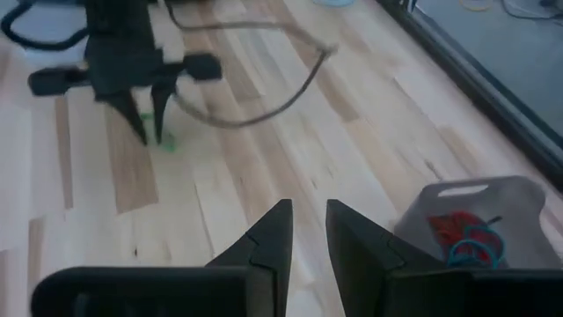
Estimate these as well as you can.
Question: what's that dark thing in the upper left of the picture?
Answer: another black robot gripper

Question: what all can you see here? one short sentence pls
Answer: there's a wooden tabletop with a grey bin holding red and teal items, a black robot gripper with a cable, a small green object and the camera's own black gripper fingers.

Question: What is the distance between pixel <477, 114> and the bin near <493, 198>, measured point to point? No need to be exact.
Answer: Roughly 19 centimetres

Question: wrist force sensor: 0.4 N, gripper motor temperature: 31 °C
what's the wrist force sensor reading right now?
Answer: the wrist force sensor reads 0.4 N.

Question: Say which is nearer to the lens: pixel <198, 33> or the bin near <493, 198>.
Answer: The bin near <493, 198>

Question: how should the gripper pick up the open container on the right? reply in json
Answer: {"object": "grey container", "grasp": "pinch one side wall near the rim", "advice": "keep it level and lift slowly so nothing inside spills out"}

